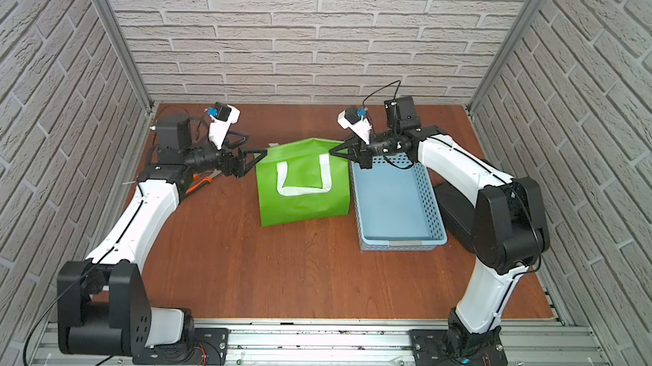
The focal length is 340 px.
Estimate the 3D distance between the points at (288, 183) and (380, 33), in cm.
55.1
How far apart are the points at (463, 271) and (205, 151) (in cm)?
70.5
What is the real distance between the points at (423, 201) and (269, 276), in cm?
46.7
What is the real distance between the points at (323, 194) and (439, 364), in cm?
43.8
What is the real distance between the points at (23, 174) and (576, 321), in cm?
129.0
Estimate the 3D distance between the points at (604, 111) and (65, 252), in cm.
127.8
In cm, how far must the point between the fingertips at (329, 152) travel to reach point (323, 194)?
11.0
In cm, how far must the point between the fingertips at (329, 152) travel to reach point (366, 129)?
11.8
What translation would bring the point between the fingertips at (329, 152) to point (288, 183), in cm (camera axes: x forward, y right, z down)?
-1.4, -10.4, 7.4
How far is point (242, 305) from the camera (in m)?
0.817
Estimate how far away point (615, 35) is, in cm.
71.4
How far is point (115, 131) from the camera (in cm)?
106.4
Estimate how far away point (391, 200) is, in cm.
98.0
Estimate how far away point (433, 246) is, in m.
0.873
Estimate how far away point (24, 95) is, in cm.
69.2
